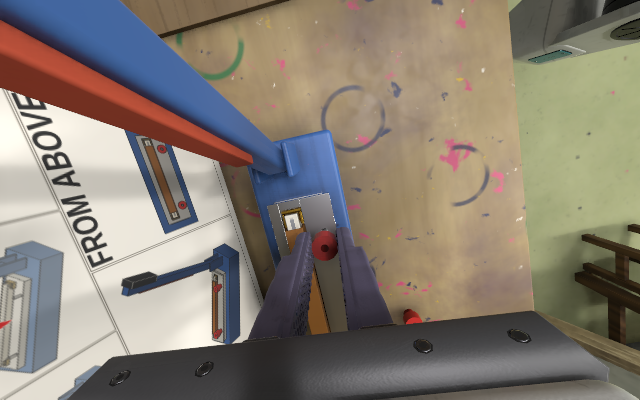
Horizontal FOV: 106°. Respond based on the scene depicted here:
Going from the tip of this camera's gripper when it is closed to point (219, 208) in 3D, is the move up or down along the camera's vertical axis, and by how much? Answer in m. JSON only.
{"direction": "up", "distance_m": 0.027}

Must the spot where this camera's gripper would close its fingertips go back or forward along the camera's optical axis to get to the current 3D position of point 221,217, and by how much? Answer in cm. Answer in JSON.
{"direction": "forward", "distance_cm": 7.4}

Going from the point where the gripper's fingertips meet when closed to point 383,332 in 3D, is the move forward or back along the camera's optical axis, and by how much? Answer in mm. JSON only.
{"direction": "back", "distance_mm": 136}

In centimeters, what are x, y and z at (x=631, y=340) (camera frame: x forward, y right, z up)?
(133.0, 171.7, -77.4)

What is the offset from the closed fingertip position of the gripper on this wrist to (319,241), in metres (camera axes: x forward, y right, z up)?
(-0.012, -0.005, 0.003)

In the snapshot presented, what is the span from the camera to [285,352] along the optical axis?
0.219 feet

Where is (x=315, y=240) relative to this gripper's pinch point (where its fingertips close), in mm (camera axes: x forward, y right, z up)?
(-12, -8, 4)

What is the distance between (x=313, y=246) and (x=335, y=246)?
1.8cm

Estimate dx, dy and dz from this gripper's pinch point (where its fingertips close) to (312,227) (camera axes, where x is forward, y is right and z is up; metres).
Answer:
(0.026, -0.011, 0.010)

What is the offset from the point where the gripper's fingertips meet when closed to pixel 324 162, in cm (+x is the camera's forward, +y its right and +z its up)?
(3.1, 0.0, 7.3)

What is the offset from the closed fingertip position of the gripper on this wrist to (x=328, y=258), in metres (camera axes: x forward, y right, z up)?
(-0.009, 0.003, -0.011)

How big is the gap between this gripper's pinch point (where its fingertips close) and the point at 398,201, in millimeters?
131

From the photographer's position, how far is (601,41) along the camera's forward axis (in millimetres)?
442

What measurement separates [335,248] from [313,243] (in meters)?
0.02

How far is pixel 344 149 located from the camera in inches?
11.11

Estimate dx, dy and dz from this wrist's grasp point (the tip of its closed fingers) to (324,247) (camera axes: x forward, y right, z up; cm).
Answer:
(-0.1, 0.0, -0.4)

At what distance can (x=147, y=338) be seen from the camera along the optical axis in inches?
8.18

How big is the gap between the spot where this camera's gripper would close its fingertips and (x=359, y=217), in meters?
0.10

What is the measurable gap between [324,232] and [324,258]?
0.82 inches

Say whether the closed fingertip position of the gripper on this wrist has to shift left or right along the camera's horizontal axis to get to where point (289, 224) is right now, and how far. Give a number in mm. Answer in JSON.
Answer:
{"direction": "left", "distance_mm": 32}
